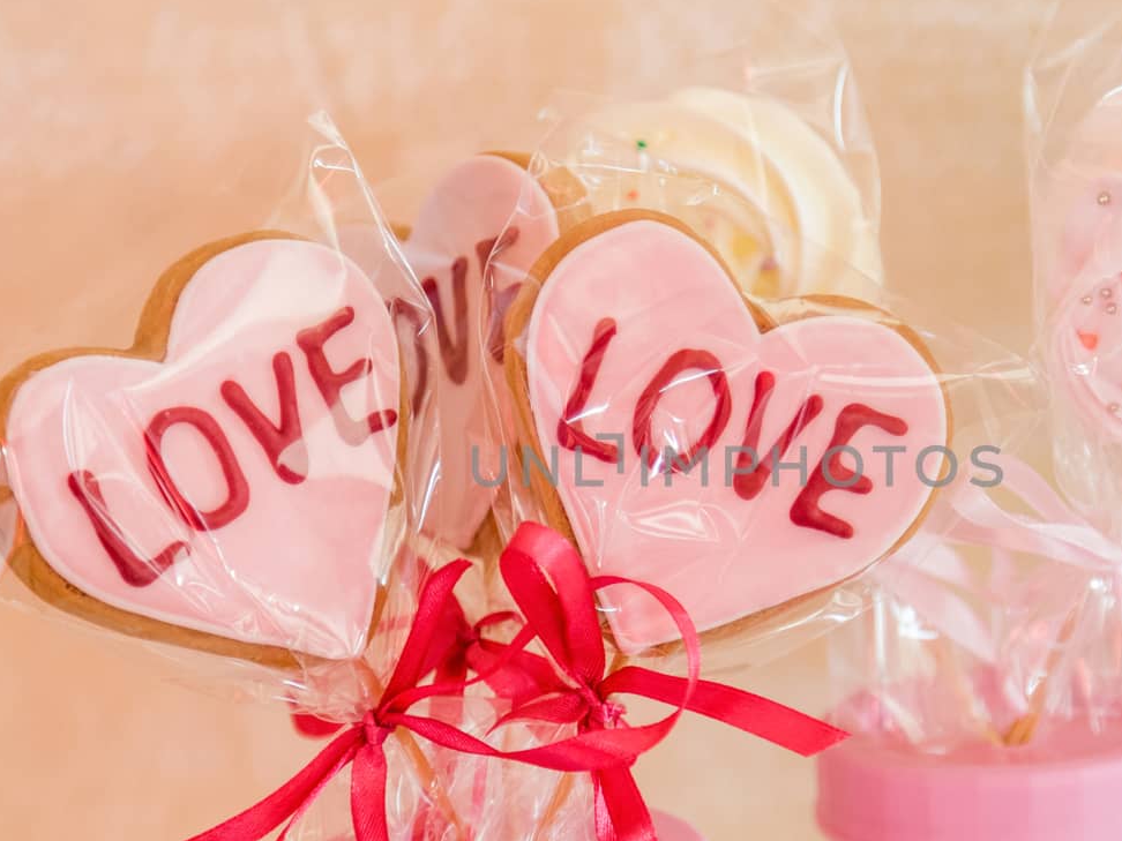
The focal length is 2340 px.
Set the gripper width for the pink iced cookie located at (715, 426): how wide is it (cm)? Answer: around 7.8 centimetres
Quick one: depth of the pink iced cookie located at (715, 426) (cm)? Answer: around 40.4 centimetres
